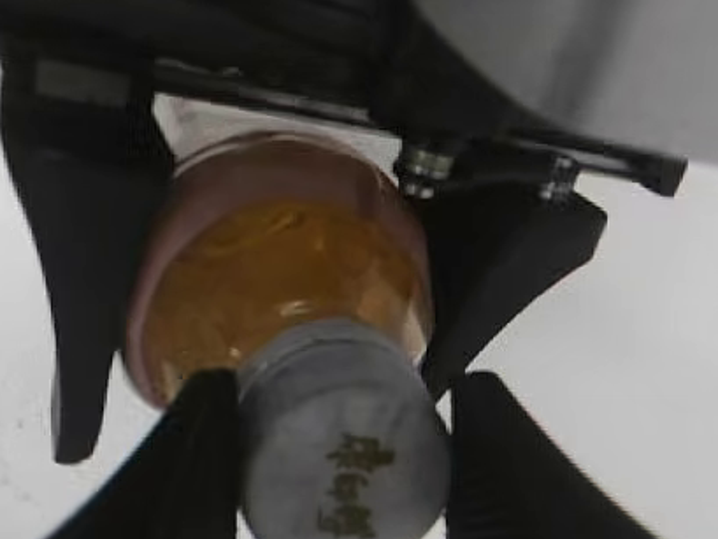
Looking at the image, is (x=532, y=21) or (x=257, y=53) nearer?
(x=532, y=21)

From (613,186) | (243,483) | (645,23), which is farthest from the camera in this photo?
(613,186)

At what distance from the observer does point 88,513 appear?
0.084 metres

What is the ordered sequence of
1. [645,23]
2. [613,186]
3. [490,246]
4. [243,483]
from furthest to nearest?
[613,186], [490,246], [243,483], [645,23]

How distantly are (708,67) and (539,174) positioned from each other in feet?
0.305

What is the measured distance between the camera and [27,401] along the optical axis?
0.329 m

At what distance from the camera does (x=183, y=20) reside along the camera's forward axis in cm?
11.9

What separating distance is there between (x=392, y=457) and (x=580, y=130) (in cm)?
5.3

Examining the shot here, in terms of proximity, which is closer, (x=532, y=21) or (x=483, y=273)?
(x=532, y=21)

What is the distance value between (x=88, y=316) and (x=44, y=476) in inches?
8.98

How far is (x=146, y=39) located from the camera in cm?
12.0

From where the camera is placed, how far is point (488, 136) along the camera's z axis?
0.122 meters

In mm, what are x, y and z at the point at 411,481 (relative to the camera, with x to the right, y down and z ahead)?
(7, 27, 109)

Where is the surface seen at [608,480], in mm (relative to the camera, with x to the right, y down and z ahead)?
(118, 99, 410)

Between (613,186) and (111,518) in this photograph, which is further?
(613,186)

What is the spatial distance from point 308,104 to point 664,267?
0.271m

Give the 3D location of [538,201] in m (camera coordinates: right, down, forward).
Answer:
(0.033, -0.013, 0.161)

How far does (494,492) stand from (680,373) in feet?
1.111

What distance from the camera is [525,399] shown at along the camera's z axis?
38.4 cm

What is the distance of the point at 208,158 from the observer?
15.2 cm

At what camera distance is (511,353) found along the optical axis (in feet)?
1.229

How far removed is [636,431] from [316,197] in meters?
0.307

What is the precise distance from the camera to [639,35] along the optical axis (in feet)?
0.212
